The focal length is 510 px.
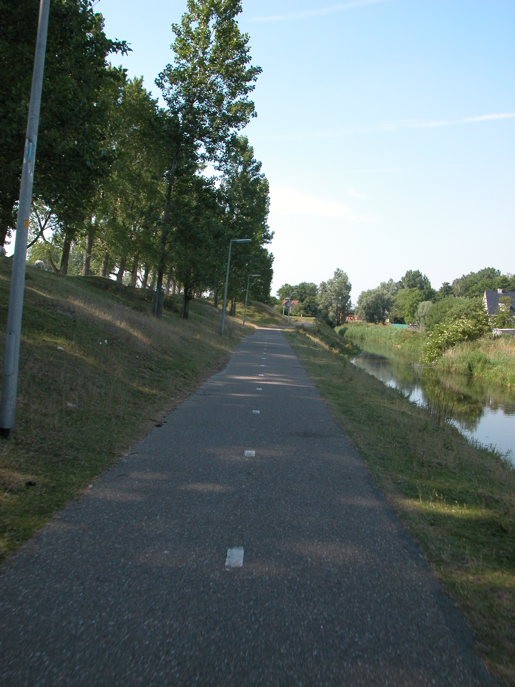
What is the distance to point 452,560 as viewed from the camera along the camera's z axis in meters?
4.38

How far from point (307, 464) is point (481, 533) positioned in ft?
8.20

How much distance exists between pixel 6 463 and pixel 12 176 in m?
7.40

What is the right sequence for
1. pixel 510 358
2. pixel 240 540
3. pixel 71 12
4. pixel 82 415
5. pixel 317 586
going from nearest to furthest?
pixel 317 586, pixel 240 540, pixel 82 415, pixel 71 12, pixel 510 358

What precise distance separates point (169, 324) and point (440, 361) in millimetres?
21523

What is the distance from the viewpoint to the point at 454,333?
131 feet

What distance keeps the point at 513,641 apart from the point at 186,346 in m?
17.9

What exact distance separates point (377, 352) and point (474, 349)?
13.6 m

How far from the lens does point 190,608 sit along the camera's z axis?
134 inches

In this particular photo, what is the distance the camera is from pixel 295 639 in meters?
3.14

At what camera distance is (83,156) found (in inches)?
395

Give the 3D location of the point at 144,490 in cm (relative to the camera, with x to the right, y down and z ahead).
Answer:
(-126, 164, 564)

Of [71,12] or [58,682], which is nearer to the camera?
[58,682]

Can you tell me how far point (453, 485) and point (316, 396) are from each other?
22.8ft

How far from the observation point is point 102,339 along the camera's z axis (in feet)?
45.4

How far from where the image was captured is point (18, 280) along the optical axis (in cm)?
651

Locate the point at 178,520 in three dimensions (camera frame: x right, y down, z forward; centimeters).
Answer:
(-76, 170, 487)

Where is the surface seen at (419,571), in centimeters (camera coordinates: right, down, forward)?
(132, 186, 414)

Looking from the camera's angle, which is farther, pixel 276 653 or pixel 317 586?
pixel 317 586

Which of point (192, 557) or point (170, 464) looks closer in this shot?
point (192, 557)

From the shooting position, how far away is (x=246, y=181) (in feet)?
154

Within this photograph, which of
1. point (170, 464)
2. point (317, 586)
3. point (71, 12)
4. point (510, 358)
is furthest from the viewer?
point (510, 358)

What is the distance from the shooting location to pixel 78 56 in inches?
430
